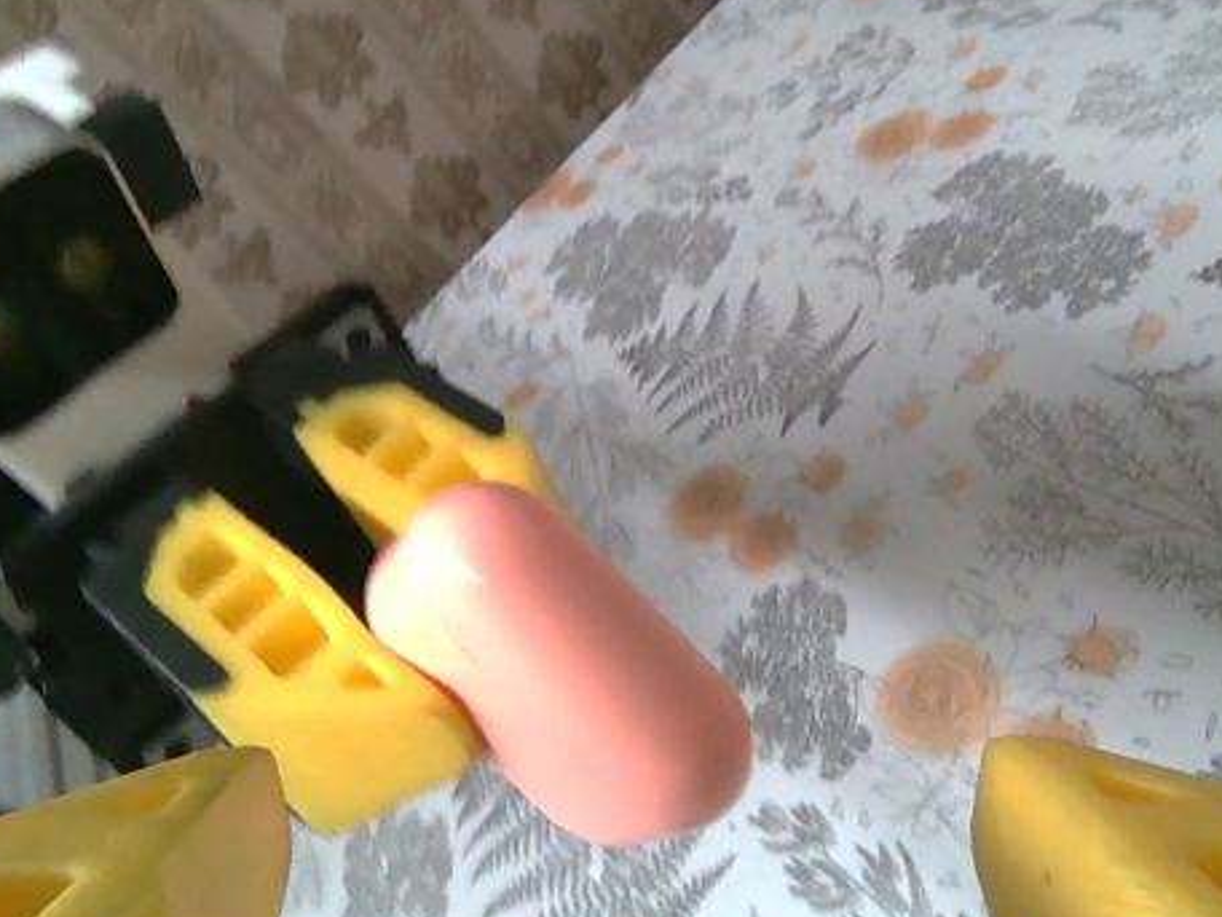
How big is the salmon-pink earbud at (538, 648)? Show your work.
Real span ≈ 5.7 cm
Edges: (412, 522), (708, 818)
Span in pixels = √((708 - 412)² + (818 - 522)²) = 419 px
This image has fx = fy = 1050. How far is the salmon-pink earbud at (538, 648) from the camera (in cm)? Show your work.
Distance = focal length × real span / span in pixels = 1050 × 5.7 / 419 = 14.3 cm
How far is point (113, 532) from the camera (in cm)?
18.8
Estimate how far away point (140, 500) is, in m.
0.190
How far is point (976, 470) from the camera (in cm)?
40.1
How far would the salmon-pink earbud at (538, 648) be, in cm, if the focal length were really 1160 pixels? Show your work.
Distance = focal length × real span / span in pixels = 1160 × 5.7 / 419 = 15.8 cm
